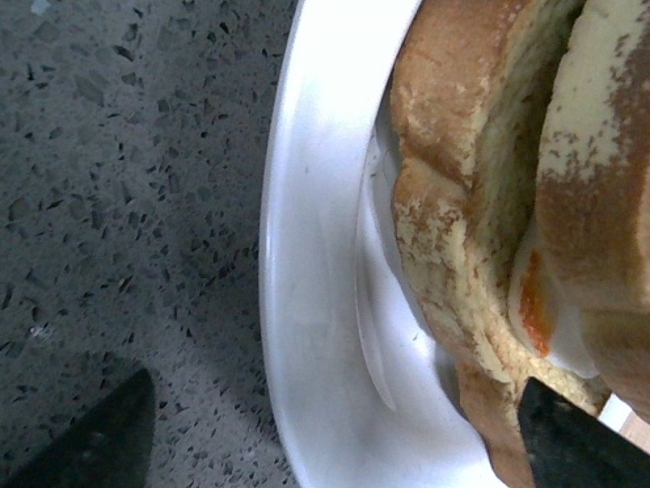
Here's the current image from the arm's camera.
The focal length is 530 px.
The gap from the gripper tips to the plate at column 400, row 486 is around 32 mm.
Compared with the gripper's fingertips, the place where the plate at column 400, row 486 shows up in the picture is lower.
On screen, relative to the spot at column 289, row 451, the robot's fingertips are higher.
